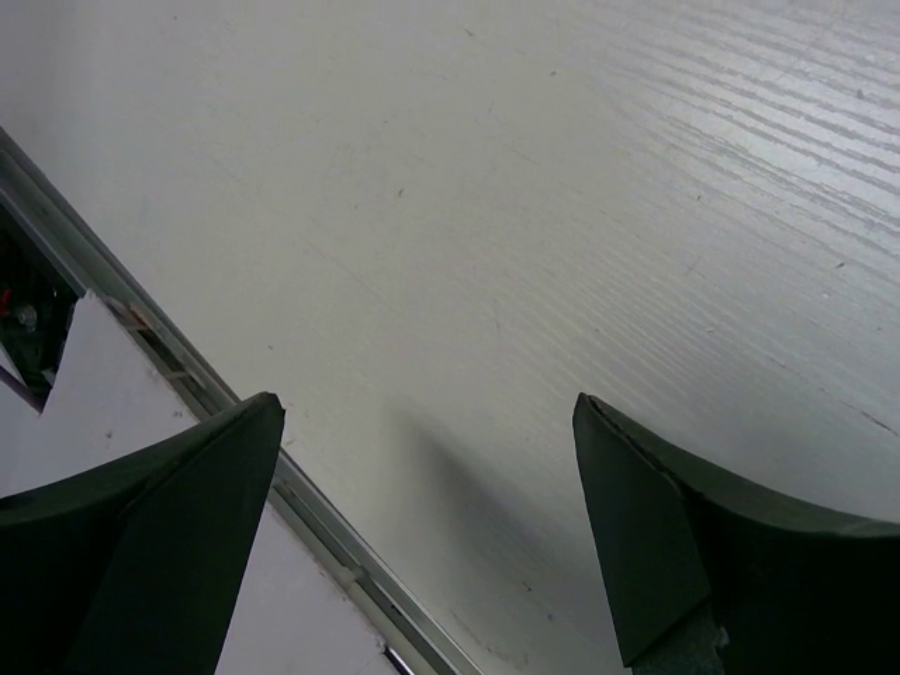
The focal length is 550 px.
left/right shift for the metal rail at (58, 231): Left 274 mm.
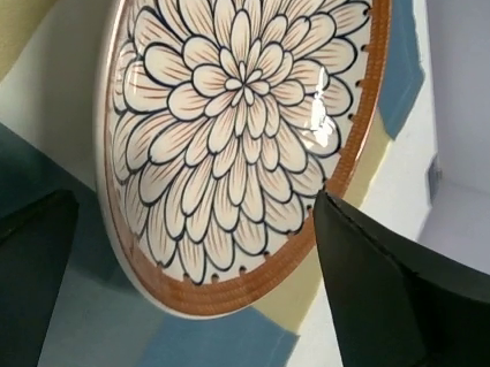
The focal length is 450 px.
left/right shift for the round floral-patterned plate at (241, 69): Right 19 mm.
